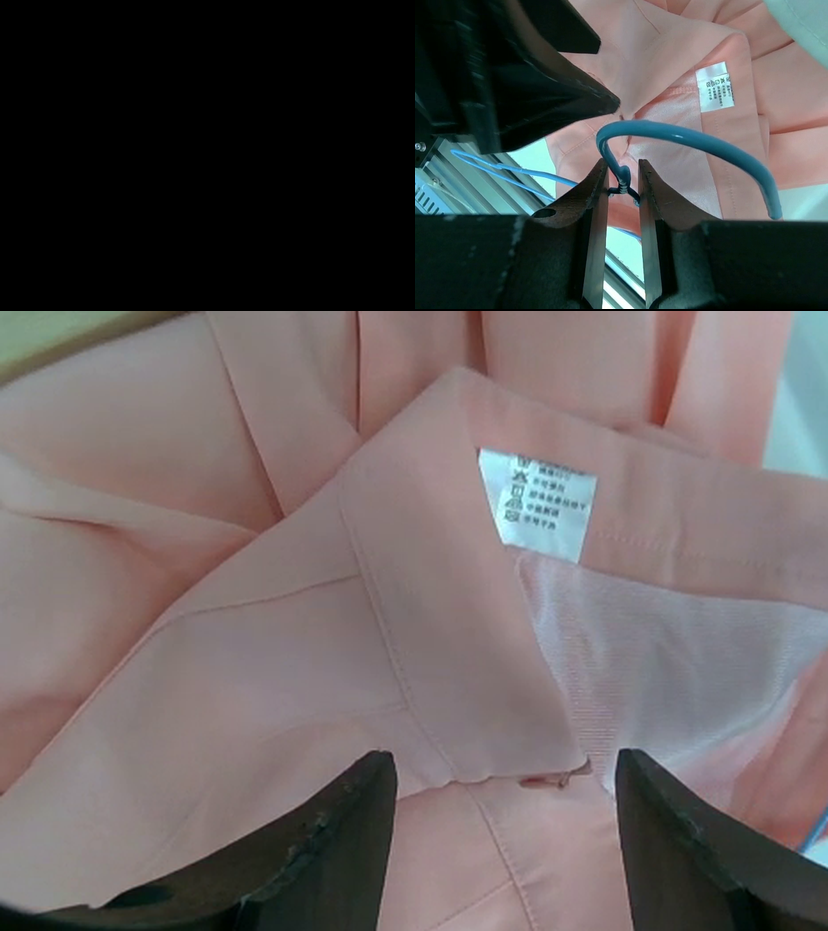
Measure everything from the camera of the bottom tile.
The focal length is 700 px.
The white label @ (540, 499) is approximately three centimetres in width.
